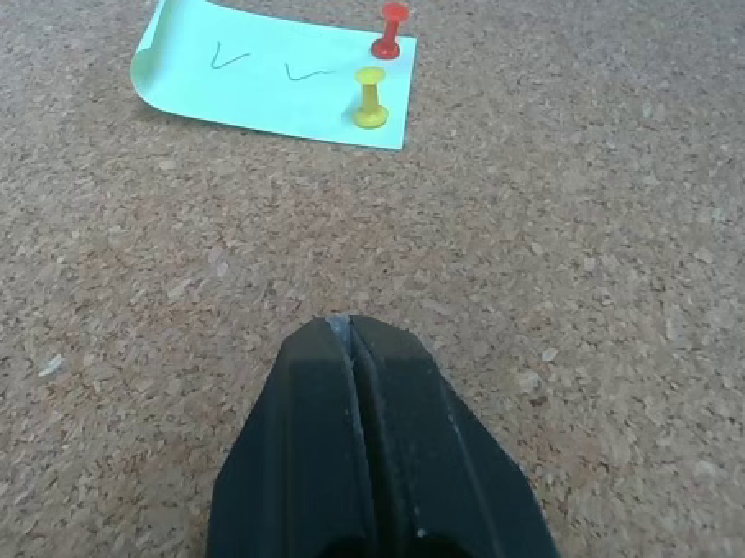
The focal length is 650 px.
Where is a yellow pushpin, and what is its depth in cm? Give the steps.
Location: (371, 115)
Edges: (370, 66), (370, 127)
Apparent span = 127 - 66 = 61 px
Physical span ≈ 1.4 cm
Distance from the camera = focal length * physical span / apparent span = 650 * 1.4 / 61 = 14.9 cm
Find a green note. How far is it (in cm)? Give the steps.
Location: (214, 63)
Edges: (148, 27), (405, 113)
Apparent span = sqrt((405 - 148)^2 + (113 - 27)^2) = 271 px
Physical span ≈ 7.0 cm
Distance from the camera = focal length * physical span / apparent span = 650 * 7.0 / 271 = 16.8 cm
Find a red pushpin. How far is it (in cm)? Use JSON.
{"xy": [384, 50], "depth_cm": 16.9}
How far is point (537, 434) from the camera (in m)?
0.098
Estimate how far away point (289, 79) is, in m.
0.162
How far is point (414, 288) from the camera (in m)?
0.117
